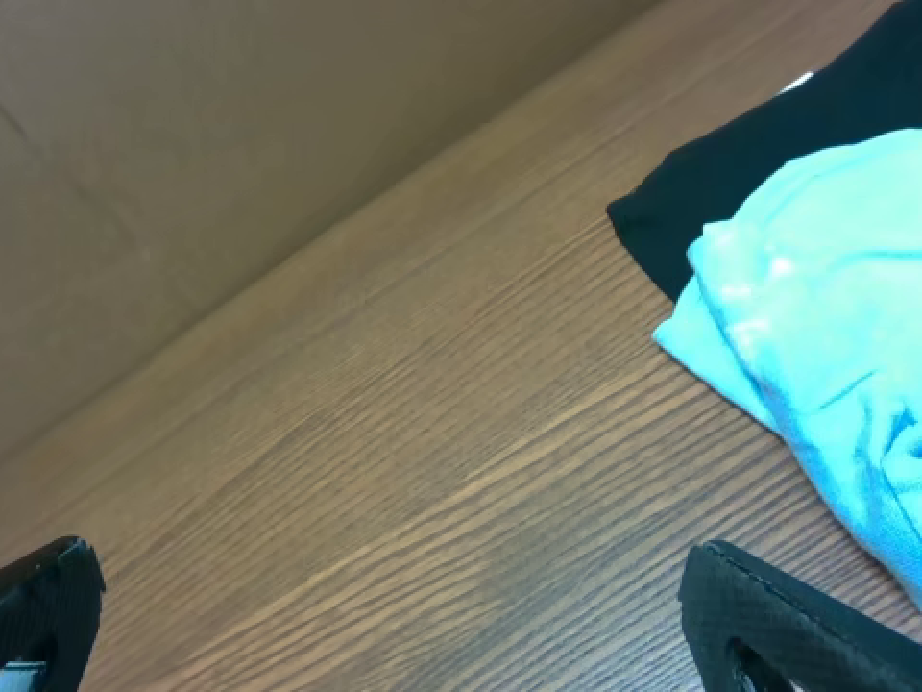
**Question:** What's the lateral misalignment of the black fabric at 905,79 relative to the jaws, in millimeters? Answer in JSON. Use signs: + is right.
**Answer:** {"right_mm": 283}

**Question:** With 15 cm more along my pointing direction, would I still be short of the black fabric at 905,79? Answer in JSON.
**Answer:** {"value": true}

